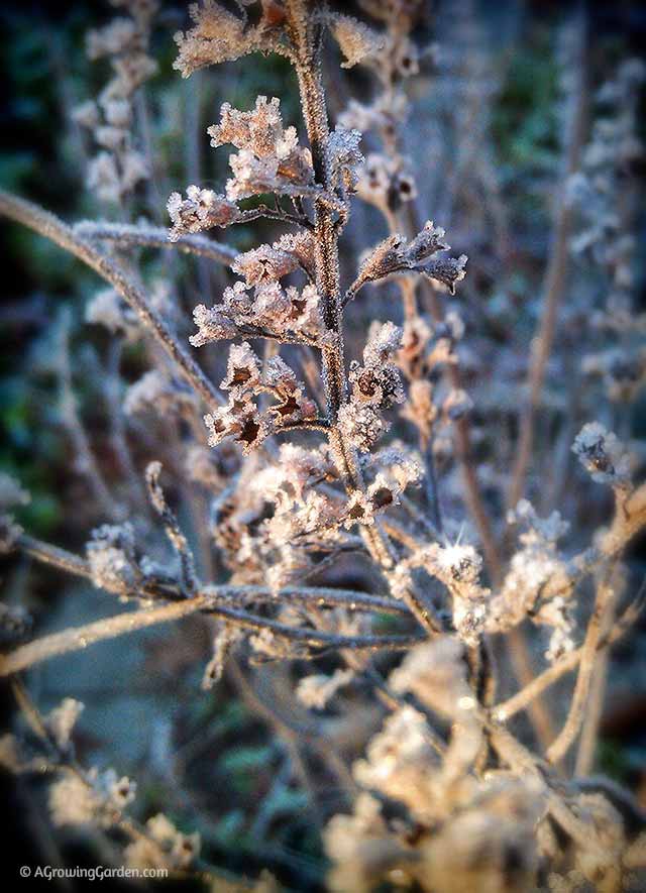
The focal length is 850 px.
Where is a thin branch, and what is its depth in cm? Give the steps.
Pixel: (551, 274)
Endpoints: (515, 505), (579, 8)
Apparent span = sqrt((579 - 515)**2 + (505 - 8)**2) = 501 px
Real span ~ 16.4 cm
Distance from the camera = focal length * real span / apparent span = 850 * 16.4 / 501 = 27.8 cm
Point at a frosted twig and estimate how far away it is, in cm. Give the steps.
Pixel: (154, 238)
Endpoints: (74, 226), (237, 254)
Apparent span = sqrt((237 - 74)**2 + (254 - 226)**2) = 165 px
Real span ~ 3.2 cm
Distance from the camera = focal length * real span / apparent span = 850 * 3.2 / 165 = 16.5 cm
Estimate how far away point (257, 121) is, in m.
0.12
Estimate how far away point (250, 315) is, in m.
0.12
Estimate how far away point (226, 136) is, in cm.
12.0
